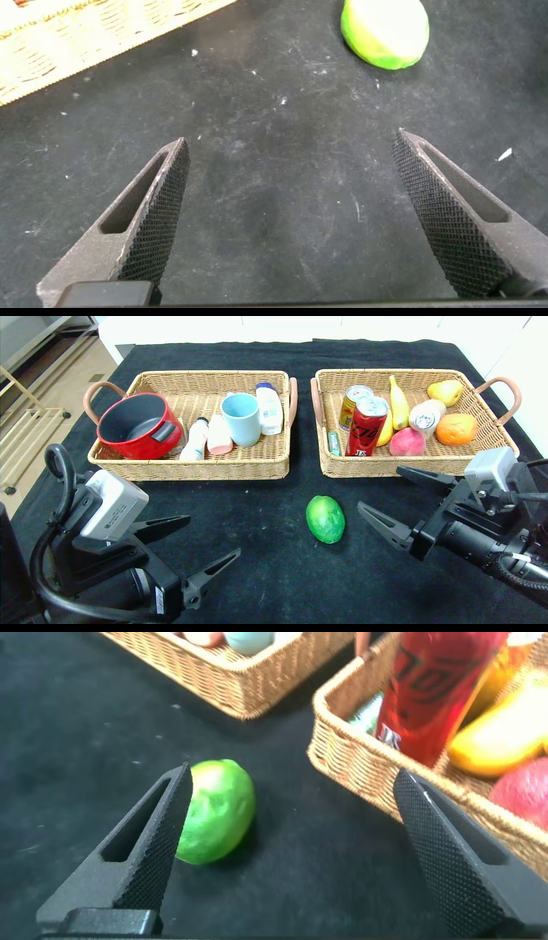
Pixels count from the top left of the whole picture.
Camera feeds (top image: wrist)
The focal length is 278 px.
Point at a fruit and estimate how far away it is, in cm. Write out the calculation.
Position in the image: (385, 32)
Edge pixels: (342, 35), (429, 35)
Span in the image = 429 − 342 = 87 px
Actual span ≈ 7.5 cm
Distance from the camera = focal length × actual span ÷ span in the image = 278 × 7.5 ÷ 87 = 24.0 cm
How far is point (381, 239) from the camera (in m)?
0.24
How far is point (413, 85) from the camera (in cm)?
28.0
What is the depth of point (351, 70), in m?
0.27
